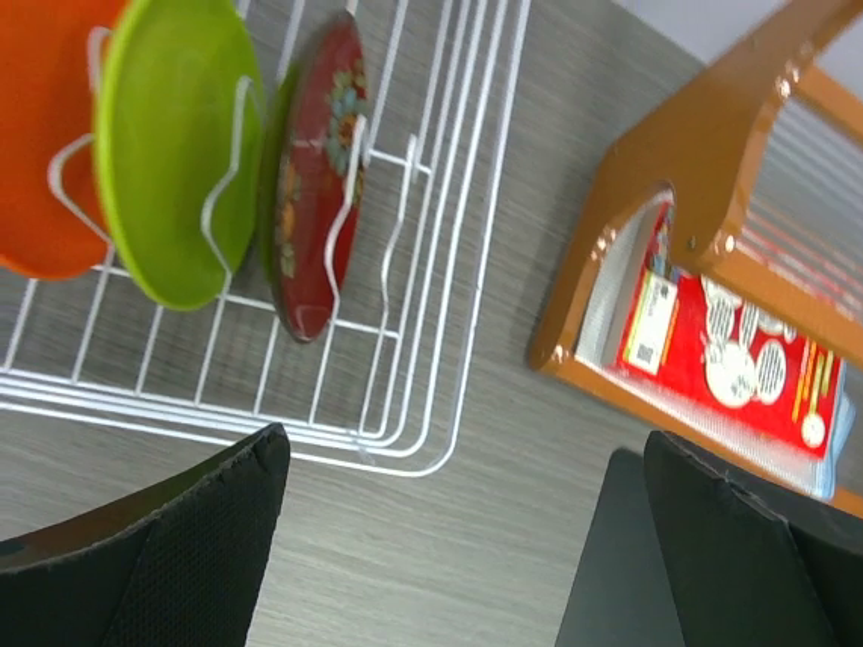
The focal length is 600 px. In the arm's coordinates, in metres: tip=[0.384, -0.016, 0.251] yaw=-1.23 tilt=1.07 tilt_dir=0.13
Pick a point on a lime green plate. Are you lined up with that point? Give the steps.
Lime green plate: at (179, 53)
Spot straight below the gripper: (342, 451)
Error right in the image ≈ -0.089 m
Error up in the image ≈ 0.161 m
Image right, in the arm's axes = (cos(yaw), sin(yaw)) = (cos(-1.23), sin(-1.23)) = (0.334, -0.942)
Image up, in the arm's axes = (-sin(yaw), cos(yaw)) = (0.942, 0.334)
Move = error right * image right + error up * image up = -0.089 * (0.334, -0.942) + 0.161 * (0.942, 0.334) = (0.122, 0.138) m
Goal = tip + move = (0.384, -0.016) + (0.122, 0.138) = (0.506, 0.122) m
Distance to move = sqrt(0.122^2 + 0.138^2) = 0.184 m
Lined up (within 0.02 m)? 0.184 >= 0.02, so no
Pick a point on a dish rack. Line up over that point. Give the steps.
Dish rack: at (368, 399)
Spot straight below the gripper: (342, 451)
Error right in the image ≈ 0.015 m
Error up in the image ≈ 0.032 m
Image right, in the arm's axes = (cos(yaw), sin(yaw)) = (cos(-1.23), sin(-1.23)) = (0.334, -0.942)
Image up, in the arm's axes = (-sin(yaw), cos(yaw)) = (0.942, 0.334)
Move = error right * image right + error up * image up = 0.015 * (0.334, -0.942) + 0.032 * (0.942, 0.334) = (0.035, -0.003) m
Goal = tip + move = (0.384, -0.016) + (0.035, -0.003) = (0.419, -0.019) m
Distance to move = sqrt(0.035^2 + (-0.003)^2) = 0.035 m
Lined up before moving (within 0.02 m)? 0.035 >= 0.02, so no
